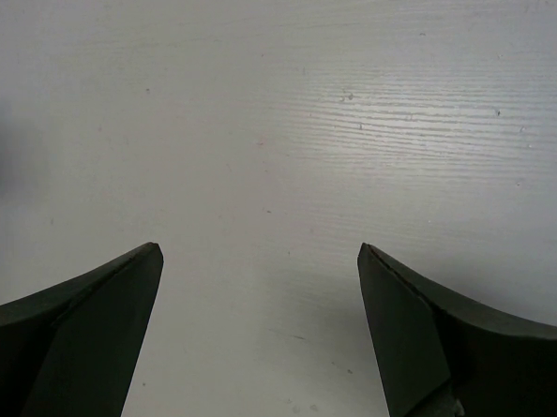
Guess how far the surface at (238,96) is from the lens. Answer in cm. Answer in JSON.
Answer:
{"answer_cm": 29.1}
How far from the camera would you say the surface at (248,218) is in cm? Answer in JSON.
Answer:
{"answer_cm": 29.0}
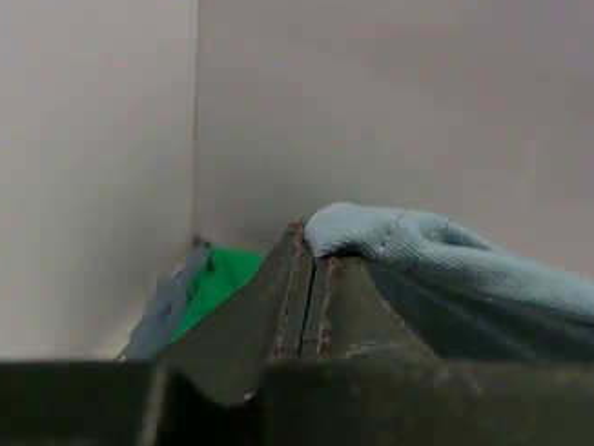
Guess how far the surface at (128,30) is from the lens. Answer in cm. Answer in JSON.
Answer:
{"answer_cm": 65.4}
How far from the camera would you say the surface at (50,341) is in cm? Answer in JSON.
Answer:
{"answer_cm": 74.0}
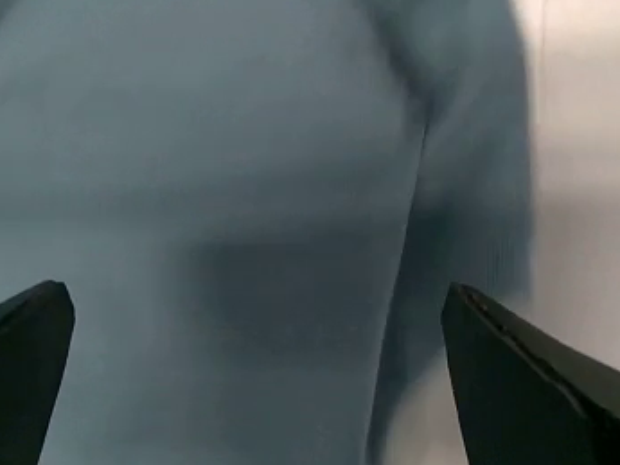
Guess how far the surface at (310,158) is from the lens. Answer in cm. Answer in JSON.
Answer:
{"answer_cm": 21.1}
How far from the camera would you say the surface at (248,169) is in cm? Answer in JSON.
Answer:
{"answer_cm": 21.5}
